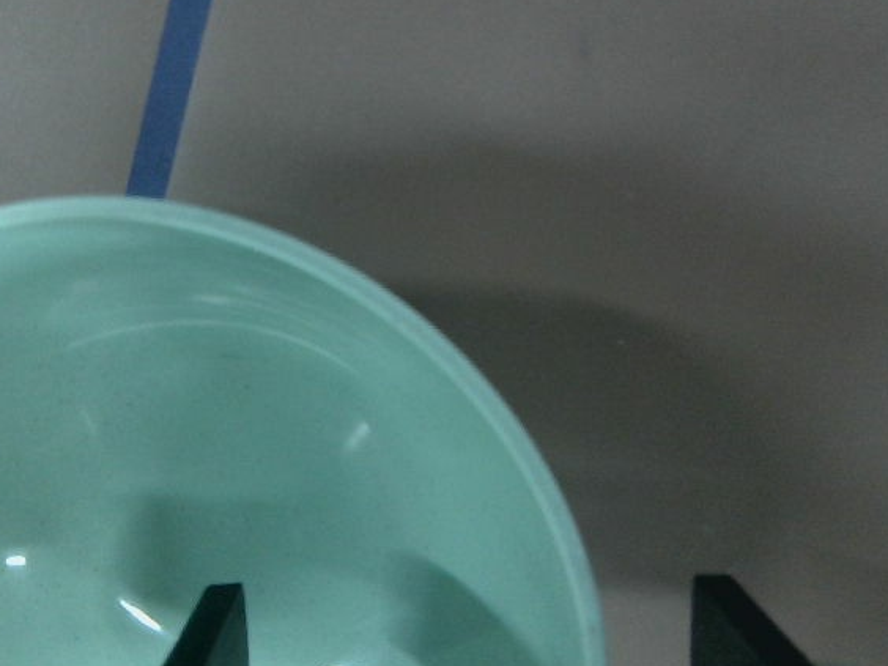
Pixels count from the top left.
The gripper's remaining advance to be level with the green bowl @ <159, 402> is 0.010 m.
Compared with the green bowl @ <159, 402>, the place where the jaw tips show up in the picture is lower.
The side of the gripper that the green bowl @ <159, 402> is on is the left.
